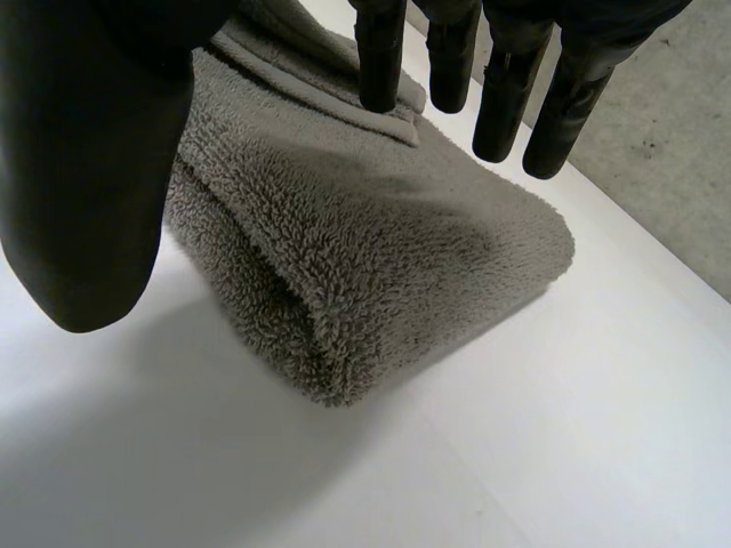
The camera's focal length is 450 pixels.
Question: Which is farther out, point <170, 508> or point <690, 508>?
[A] point <690, 508>
[B] point <170, 508>
Answer: A

Question: Between point <675, 443> and point <688, 22>, how much farther out is the latter?
[A] 46.0 cm
[B] 14.5 cm
[C] 25.8 cm
Answer: C

Question: depth check: point <520, 514> beyond point <679, 176>?
[A] Yes
[B] No
Answer: B

Question: Tell me how far into the scene point <643, 206> sits, measured from the camera.
[A] 57.4 cm
[B] 28.7 cm
[C] 14.3 cm
Answer: A

